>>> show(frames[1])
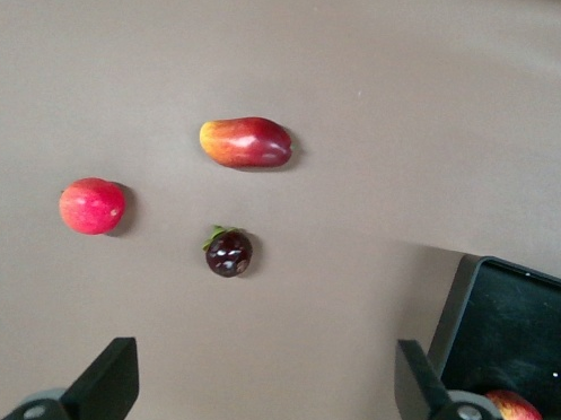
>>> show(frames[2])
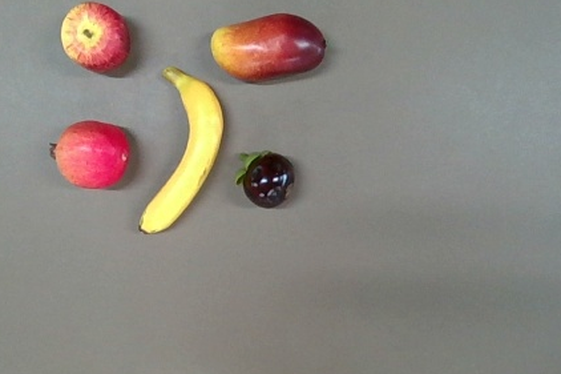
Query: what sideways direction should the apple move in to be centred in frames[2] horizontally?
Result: right
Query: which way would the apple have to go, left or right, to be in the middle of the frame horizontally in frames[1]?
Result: left
